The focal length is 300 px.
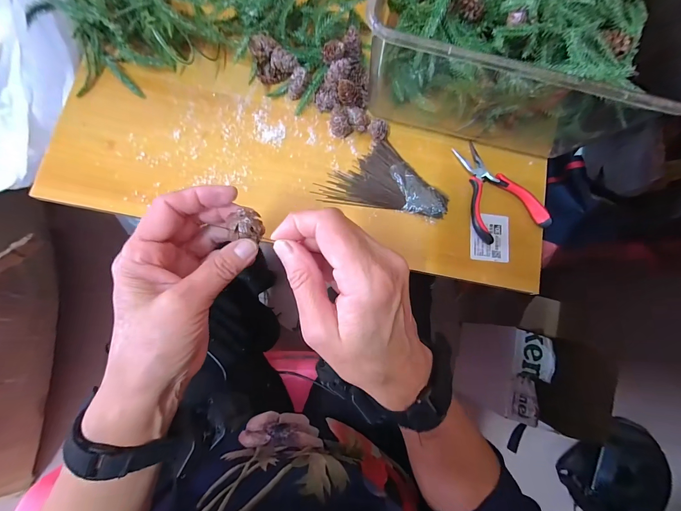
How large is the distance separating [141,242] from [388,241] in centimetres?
25.2

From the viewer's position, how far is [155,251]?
0.184m

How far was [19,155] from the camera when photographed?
0.346 metres

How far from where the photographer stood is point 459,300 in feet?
2.881

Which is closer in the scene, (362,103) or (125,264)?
(125,264)

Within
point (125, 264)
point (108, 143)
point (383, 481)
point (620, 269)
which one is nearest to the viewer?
point (125, 264)

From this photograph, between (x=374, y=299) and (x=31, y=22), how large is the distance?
47.4cm

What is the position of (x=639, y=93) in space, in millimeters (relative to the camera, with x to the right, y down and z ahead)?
(250, -136, 252)

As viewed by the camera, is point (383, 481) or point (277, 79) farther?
point (277, 79)

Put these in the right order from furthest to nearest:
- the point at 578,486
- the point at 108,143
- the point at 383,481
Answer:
1. the point at 578,486
2. the point at 108,143
3. the point at 383,481

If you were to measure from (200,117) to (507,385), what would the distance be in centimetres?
70.9

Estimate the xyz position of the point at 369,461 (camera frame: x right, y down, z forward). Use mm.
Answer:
(30, 215, 315)

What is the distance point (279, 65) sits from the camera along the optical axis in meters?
0.347

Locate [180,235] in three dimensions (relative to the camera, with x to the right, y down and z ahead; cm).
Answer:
(-11.0, -1.4, 20.7)

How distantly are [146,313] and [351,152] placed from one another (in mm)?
286

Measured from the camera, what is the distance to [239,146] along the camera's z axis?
0.363 meters

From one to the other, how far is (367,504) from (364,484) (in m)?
0.018

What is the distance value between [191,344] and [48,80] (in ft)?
1.277

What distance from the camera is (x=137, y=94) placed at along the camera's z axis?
35.9 cm

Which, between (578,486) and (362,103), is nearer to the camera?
(362,103)

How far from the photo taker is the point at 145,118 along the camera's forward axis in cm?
35.8

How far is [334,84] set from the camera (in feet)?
1.144

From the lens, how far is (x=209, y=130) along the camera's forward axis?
362 millimetres
